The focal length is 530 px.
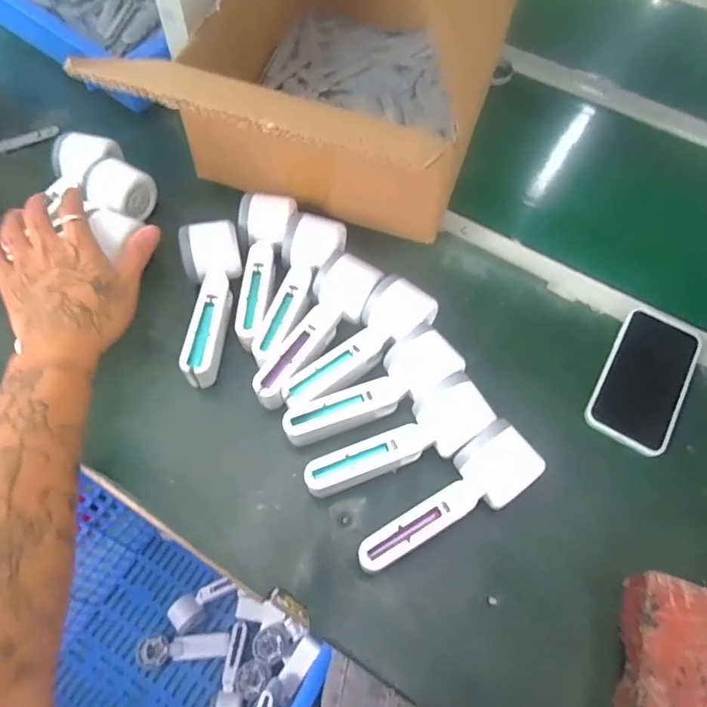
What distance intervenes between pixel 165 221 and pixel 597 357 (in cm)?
47.3

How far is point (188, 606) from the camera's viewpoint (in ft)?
3.405

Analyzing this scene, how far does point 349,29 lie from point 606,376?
55.7 centimetres

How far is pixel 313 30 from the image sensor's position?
696 millimetres

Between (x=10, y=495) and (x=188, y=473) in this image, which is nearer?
(x=10, y=495)

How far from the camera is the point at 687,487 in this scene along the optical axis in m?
0.471

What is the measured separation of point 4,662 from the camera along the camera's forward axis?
269 mm

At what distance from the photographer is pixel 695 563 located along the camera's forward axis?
444mm

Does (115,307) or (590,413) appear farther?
(590,413)

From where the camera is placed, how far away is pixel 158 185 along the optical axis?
600 millimetres

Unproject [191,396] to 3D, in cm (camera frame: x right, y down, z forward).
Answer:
(-15.2, 4.1, 49.3)

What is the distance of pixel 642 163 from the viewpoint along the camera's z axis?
2.642ft

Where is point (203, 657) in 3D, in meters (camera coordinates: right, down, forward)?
(-0.281, 0.570, 0.988)

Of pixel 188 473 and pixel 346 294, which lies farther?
pixel 346 294

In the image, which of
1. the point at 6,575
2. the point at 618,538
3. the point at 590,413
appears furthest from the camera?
the point at 590,413

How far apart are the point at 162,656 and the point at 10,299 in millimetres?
850

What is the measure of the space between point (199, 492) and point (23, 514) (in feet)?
0.494

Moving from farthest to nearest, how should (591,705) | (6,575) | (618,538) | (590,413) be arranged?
(590,413) > (618,538) > (591,705) > (6,575)

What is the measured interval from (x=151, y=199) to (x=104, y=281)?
0.603 ft

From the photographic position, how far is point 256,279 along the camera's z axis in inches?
20.11

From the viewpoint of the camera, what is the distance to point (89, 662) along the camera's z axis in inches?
39.42

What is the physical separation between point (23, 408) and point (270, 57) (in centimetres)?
54.1

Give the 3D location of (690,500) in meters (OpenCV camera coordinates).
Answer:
(0.298, 0.130, 0.467)
